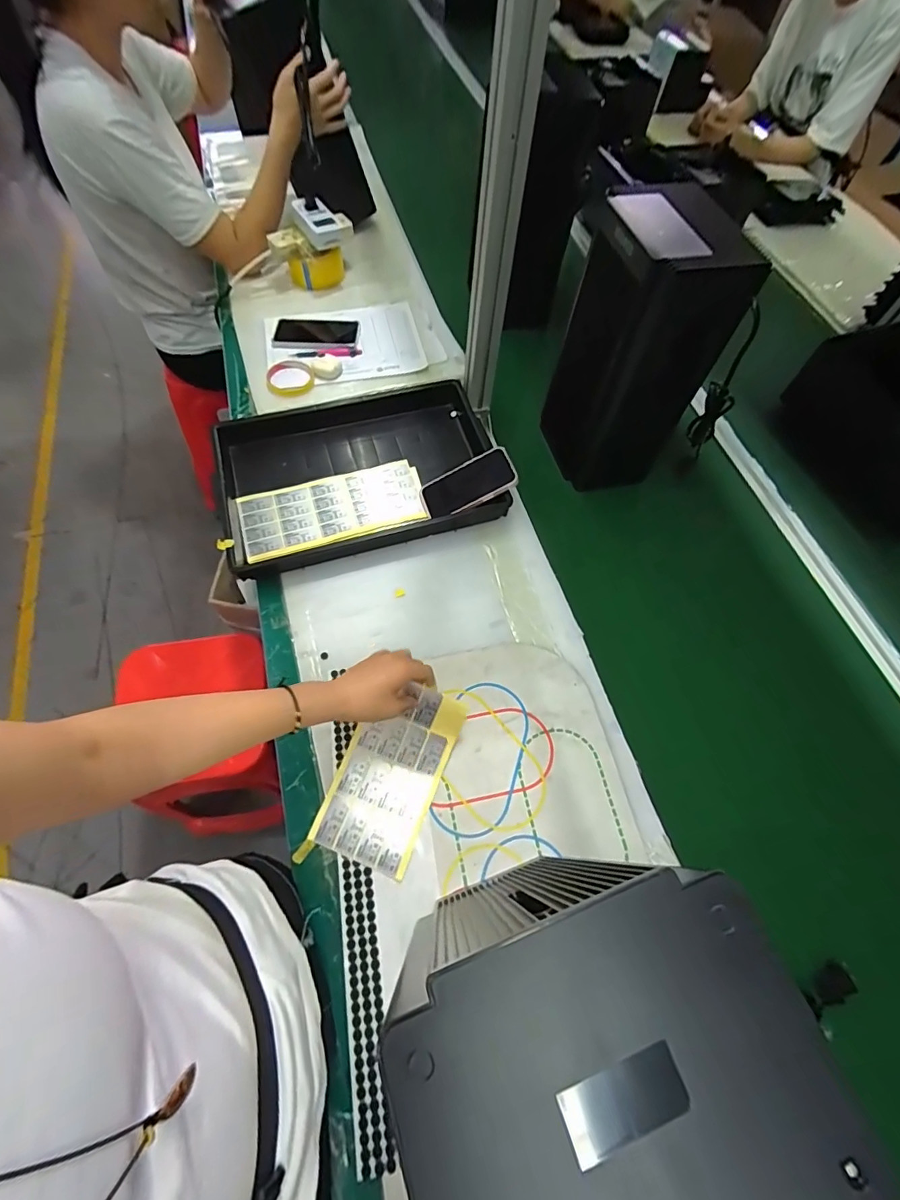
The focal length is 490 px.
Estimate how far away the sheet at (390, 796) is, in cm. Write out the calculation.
Opposite edges: (434, 687), (363, 866)
Physical size across the line of sight ≈ 22.7 cm
Size in pixels = √((434 − 363)² + (866 − 687)²) = 193 px
Distance from the camera = focal length × physical size ÷ size in pixels = 490 × 22.7 ÷ 193 = 57.6 cm
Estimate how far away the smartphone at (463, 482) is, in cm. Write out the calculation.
Opposite edges: (426, 508), (512, 464)
Physical size across the line of sight ≈ 15.1 cm
Size in pixels = √((512 − 426)² + (508 − 464)²) = 97 px
Distance from the camera = focal length × physical size ÷ size in pixels = 490 × 15.1 ÷ 97 = 76.3 cm
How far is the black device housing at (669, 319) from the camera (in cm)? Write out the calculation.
Opposite edges: (713, 201), (553, 459)
Physical size across the line of sight ≈ 44.0 cm
Size in pixels = √((713 − 553)² + (459 − 201)²) = 304 px
Distance from the camera = focal length × physical size ÷ size in pixels = 490 × 44.0 ÷ 304 = 70.9 cm
